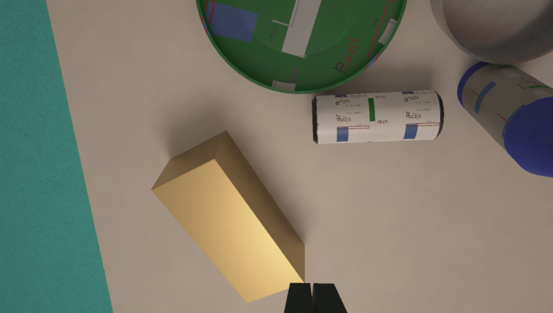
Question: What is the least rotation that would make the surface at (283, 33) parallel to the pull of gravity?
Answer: 90 degrees

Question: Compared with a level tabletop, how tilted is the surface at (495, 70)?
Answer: 90 degrees

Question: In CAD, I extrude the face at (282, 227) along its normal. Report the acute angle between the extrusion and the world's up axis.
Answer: 90 degrees

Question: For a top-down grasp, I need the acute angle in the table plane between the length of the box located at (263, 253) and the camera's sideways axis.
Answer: 60 degrees

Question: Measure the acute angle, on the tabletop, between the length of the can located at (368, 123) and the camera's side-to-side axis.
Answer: 4 degrees

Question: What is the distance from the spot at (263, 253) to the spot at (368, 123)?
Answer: 20.3 centimetres

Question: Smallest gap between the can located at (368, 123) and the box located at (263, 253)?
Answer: 9.3 centimetres

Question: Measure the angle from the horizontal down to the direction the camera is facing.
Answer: 61 degrees

